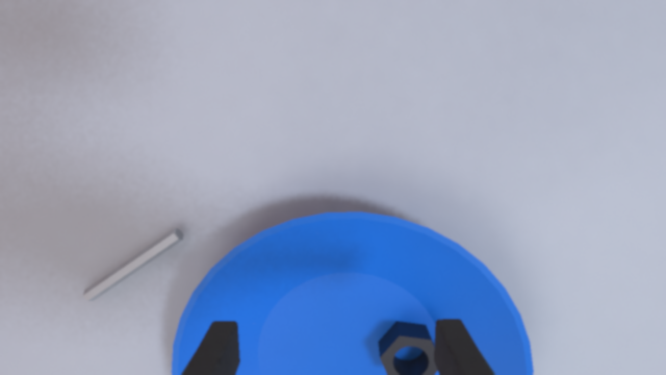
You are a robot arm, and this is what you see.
[request] Can you estimate how far the nut @ x=407, y=338 is from the plate @ x=349, y=297? (Unit: mm) Number only.
[reply] 33
[request] depth check: the surface at x=622, y=76 vs the surface at x=22, y=270, which is farther
[reply] surface at x=22, y=270
[request] What is the distance between the camera and the nut @ x=407, y=338? (Unit: mm) Number only.
[reply] 189
